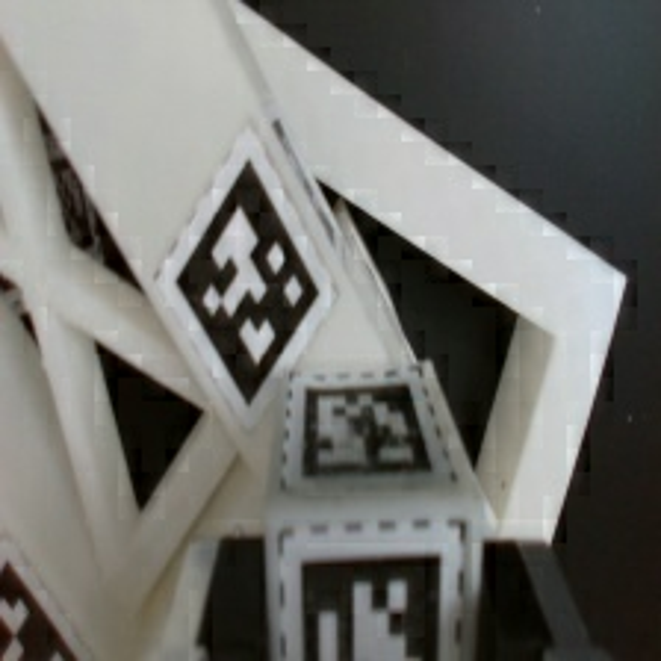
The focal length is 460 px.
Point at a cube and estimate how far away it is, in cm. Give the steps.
Location: (379, 517)
Edge pixels: (267, 511), (488, 511)
Size in the image = 488 - 267 = 221 px
True size ≈ 3.2 cm
Depth = focal length × true size / size in the image = 460 × 3.2 / 221 = 6.7 cm
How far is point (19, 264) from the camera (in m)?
0.096
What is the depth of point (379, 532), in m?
0.066
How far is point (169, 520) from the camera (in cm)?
10.8
